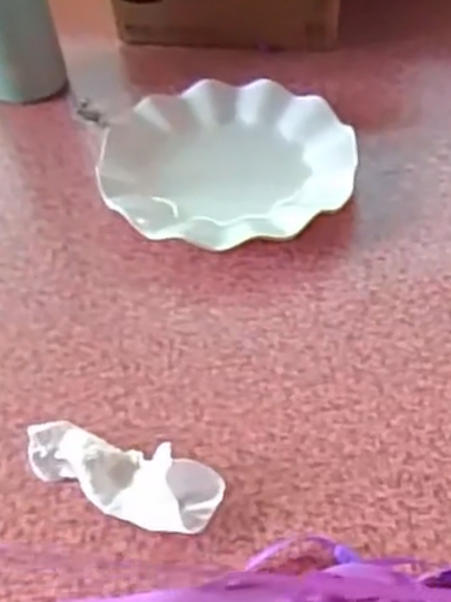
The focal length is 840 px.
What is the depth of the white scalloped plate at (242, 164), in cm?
62.5
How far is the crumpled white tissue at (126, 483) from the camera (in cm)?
45.2
